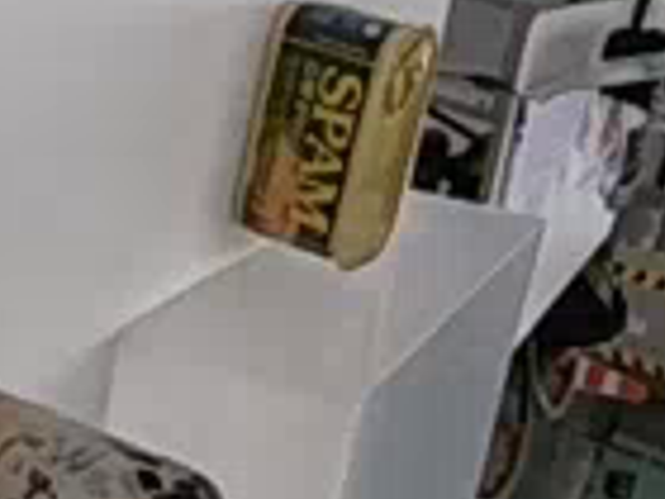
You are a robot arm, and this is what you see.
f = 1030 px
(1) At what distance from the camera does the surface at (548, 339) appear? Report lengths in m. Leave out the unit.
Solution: 2.184
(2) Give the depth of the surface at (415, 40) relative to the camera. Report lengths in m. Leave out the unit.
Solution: 0.403
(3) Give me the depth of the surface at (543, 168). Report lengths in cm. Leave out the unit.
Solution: 150.9
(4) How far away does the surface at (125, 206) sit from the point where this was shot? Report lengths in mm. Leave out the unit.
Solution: 348
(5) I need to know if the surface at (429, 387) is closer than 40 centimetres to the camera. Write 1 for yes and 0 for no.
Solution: 0
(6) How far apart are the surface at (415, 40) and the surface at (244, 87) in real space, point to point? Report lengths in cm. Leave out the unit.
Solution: 6.9
